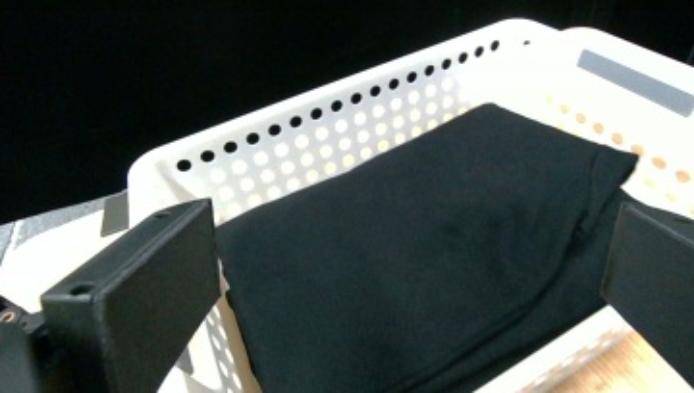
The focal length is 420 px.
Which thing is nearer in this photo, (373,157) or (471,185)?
(471,185)

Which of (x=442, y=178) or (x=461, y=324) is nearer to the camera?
(x=461, y=324)

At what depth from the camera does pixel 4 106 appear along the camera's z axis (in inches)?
38.15

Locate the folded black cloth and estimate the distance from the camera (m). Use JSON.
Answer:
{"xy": [423, 257], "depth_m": 0.225}

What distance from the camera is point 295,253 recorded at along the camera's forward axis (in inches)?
9.46

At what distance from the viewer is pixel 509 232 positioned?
216 millimetres

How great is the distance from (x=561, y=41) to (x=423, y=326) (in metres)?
0.224

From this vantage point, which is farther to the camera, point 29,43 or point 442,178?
point 29,43

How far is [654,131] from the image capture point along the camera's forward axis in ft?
0.793

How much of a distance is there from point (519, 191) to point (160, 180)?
21.2 centimetres

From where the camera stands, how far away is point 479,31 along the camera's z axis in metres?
0.309

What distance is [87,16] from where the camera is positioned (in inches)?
35.17

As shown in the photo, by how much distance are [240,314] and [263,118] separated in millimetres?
121

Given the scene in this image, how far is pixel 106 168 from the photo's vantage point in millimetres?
1151

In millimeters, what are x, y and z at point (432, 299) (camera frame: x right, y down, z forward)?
(42, 50, 202)

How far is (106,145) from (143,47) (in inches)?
11.57

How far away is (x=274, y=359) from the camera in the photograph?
0.192m

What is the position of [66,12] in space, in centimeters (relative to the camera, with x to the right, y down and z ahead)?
(-57.1, -37.6, 88.0)
